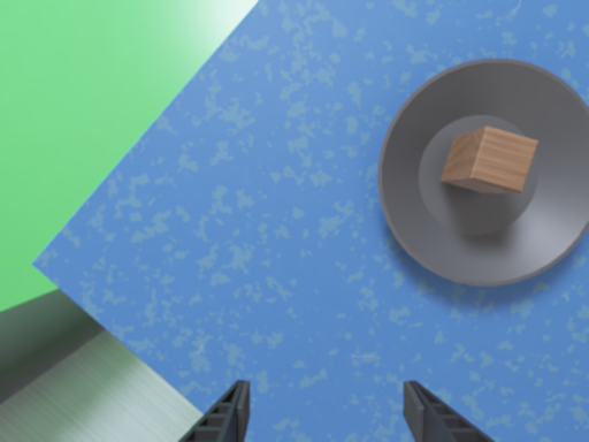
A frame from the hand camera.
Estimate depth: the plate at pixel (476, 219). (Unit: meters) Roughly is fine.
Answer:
0.28 metres
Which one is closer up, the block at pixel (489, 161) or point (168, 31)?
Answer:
the block at pixel (489, 161)
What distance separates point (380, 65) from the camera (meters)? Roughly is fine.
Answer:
0.27 metres
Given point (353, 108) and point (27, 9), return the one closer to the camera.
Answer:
point (353, 108)
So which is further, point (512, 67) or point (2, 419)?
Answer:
point (2, 419)
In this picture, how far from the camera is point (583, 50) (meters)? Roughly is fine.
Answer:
0.27 metres
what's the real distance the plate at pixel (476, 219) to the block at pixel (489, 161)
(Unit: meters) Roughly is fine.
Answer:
0.07 metres
